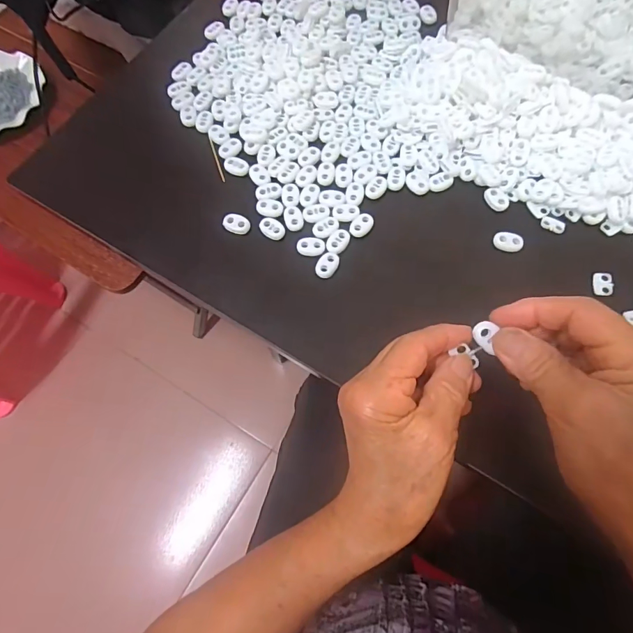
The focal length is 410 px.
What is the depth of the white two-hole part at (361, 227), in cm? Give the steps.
Edges: (351, 235), (371, 216)
Physical size: about 2.3 cm
Size in pixels = sqrt((371 - 351)^2 + (235 - 216)^2) = 28 px
Depth = focal length * physical size / size in pixels = 410 * 2.3 / 28 = 33.7 cm
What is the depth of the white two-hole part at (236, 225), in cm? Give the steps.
Edges: (222, 224), (250, 224)
Physical size: about 2.4 cm
Size in pixels = 250 - 222 = 28 px
Depth = focal length * physical size / size in pixels = 410 * 2.4 / 28 = 35.1 cm
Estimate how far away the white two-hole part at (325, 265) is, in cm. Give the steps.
Edges: (327, 252), (327, 278)
Physical size: about 2.1 cm
Size in pixels = 278 - 252 = 26 px
Depth = focal length * physical size / size in pixels = 410 * 2.1 / 26 = 33.1 cm
